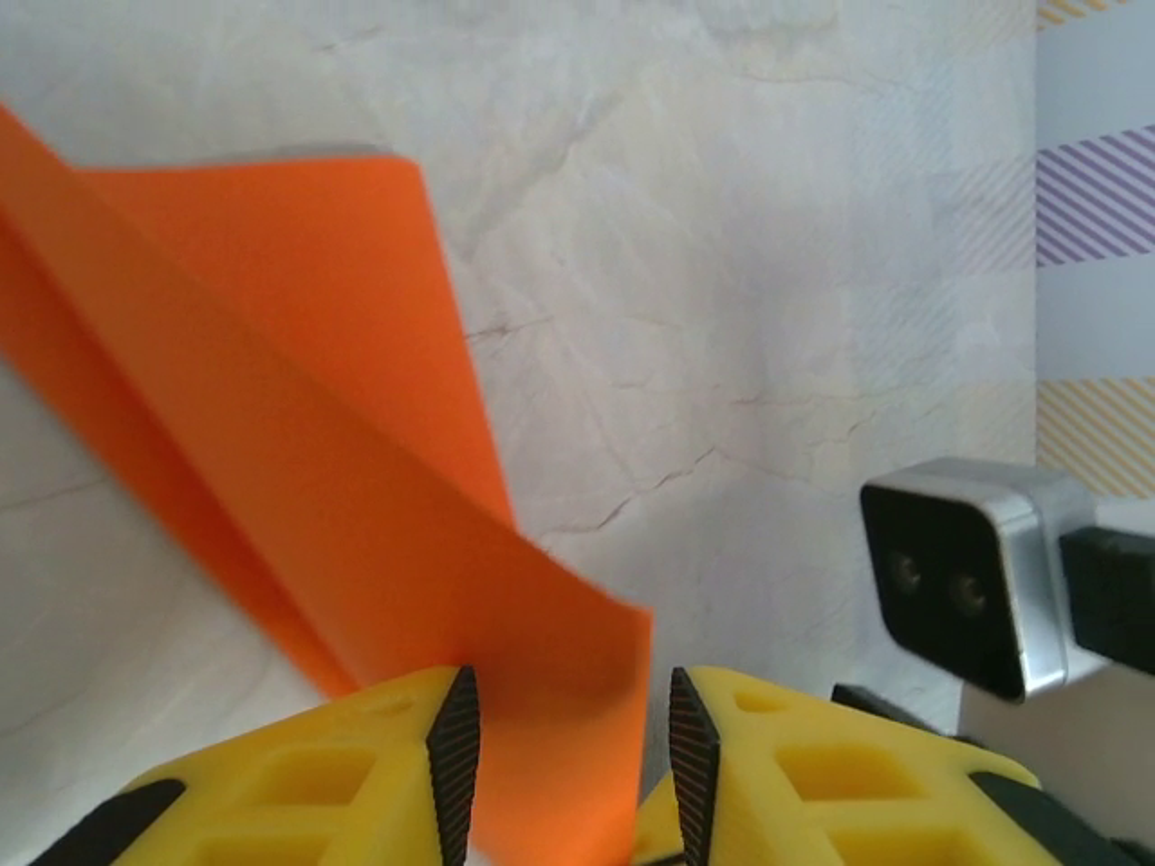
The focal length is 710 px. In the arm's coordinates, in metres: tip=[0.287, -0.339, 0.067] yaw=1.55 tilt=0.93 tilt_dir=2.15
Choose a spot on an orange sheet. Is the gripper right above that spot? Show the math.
Orange sheet: pixel (354, 491)
Where the gripper would land: (530, 689)
Error right in the picture ≈ -0.022 m
Error up in the picture ≈ 0.029 m
Picture right, in the arm's axes = (cos(yaw), sin(yaw)) = (cos(1.55), sin(1.55)) = (0.021, 1.000)
Picture up, in the arm's axes = (-sin(yaw), cos(yaw)) = (-1.000, 0.021)
Move = error right × picture right + error up × picture up = -0.022 × (0.021, 1.000) + 0.029 × (-1.000, 0.021) = (-0.029, -0.021) m
Goal = tip + move = (0.287, -0.339) + (-0.029, -0.021) = (0.258, -0.360) m
Distance to move = √((-0.029)² + (-0.021)²) = 0.036 m
Lined up (within 0.02 m)? 0.036 ≥ 0.02, so no
